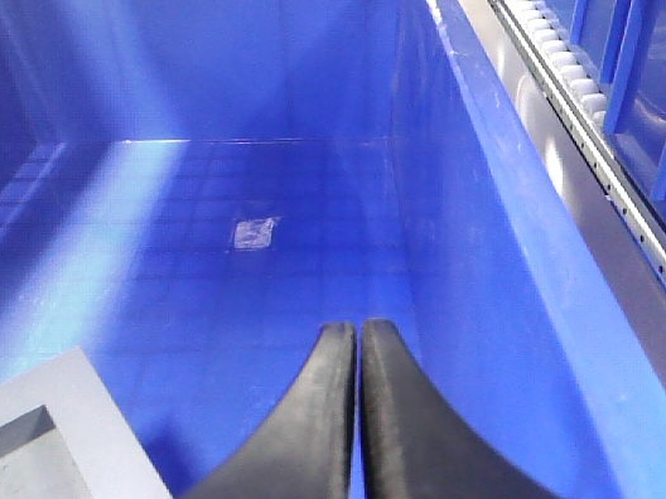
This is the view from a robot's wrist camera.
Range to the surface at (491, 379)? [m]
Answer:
Around 0.206 m.
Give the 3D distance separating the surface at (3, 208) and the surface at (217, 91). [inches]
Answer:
Around 7.4 in.
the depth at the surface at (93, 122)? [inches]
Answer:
Around 21.6 in.
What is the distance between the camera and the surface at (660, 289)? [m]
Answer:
Around 0.363 m.
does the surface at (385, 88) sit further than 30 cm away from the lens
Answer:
Yes.
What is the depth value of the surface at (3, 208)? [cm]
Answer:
Around 48.5 cm.
